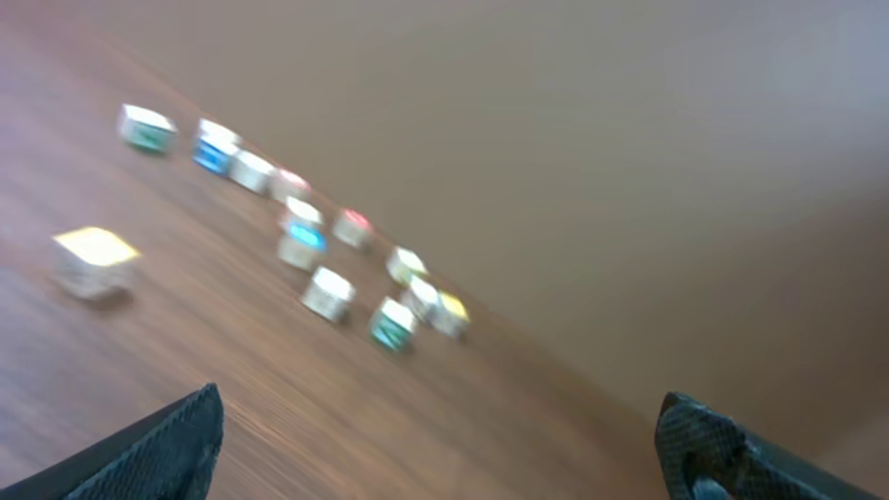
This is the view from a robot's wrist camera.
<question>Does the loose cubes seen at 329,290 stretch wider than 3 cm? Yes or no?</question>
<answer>yes</answer>
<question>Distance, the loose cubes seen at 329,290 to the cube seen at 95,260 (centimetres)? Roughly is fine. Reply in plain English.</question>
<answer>Straight-line distance, the loose cubes seen at 329,290 to the cube seen at 95,260: 18 cm.</answer>
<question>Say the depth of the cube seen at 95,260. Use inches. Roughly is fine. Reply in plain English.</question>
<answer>Measured from the camera, the cube seen at 95,260 is 11 in away.</answer>
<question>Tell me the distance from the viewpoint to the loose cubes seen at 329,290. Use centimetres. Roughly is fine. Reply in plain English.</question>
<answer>In this image, the depth of the loose cubes seen at 329,290 is roughly 41 cm.</answer>
